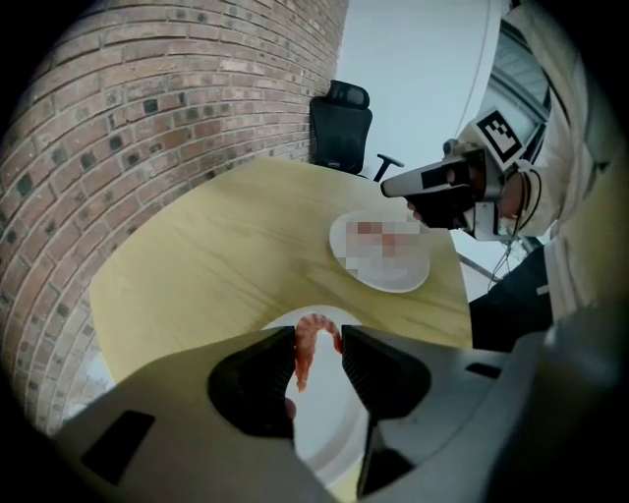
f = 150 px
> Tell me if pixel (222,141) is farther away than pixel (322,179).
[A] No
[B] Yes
B
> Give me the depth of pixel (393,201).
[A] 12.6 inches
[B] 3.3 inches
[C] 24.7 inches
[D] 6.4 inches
A
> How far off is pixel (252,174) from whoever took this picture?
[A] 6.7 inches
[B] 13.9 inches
B
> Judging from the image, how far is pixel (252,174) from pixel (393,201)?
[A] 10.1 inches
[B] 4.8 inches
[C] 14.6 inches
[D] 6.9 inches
C
